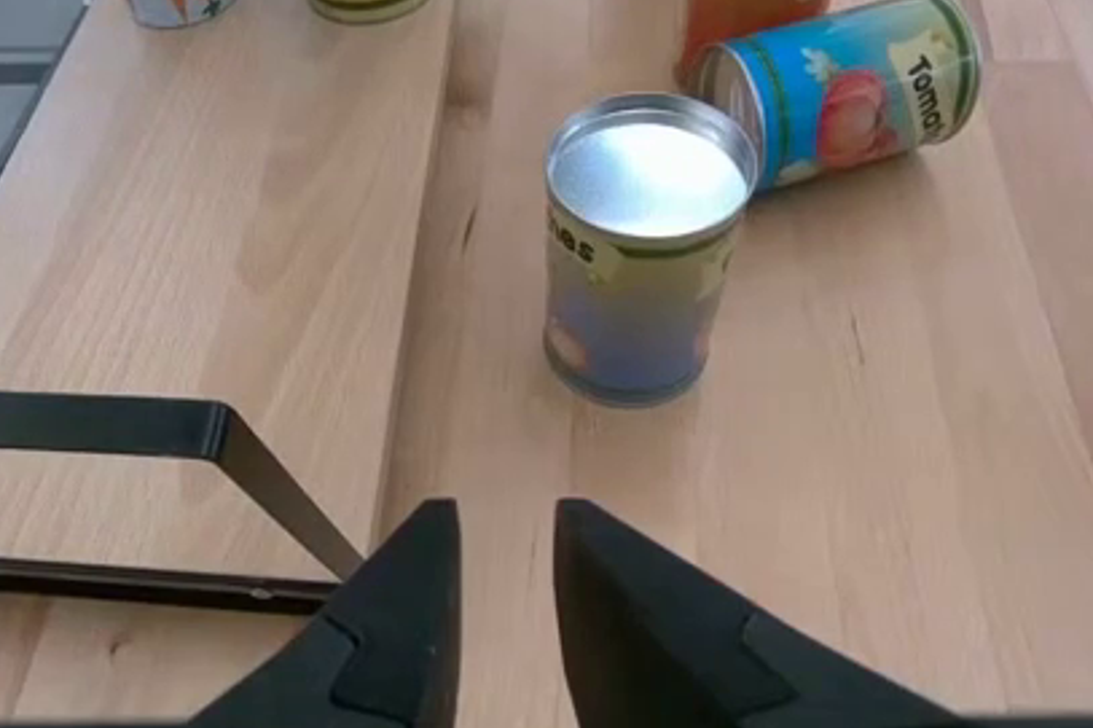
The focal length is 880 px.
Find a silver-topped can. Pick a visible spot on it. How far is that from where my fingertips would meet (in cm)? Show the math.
Where the fingertips would meet: at (517, 552), depth: about 10.9 cm
Silver-topped can: at (645, 240), depth: about 26.9 cm
Ahead = object depth - fingertip depth = 26.9 - 10.9 = 16.0 cm
Right of the fingertips: about 5.5 cm
Down from the fingertips: about -6.9 cm
Distance = sqrt(ahead^2 + right^2 + down^2) = sqrt(16.0^2 + 5.5^2 + (-6.9)^2) = 18.3 cm
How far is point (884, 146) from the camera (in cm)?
37.1
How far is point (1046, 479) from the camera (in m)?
0.313
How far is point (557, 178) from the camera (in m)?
0.285
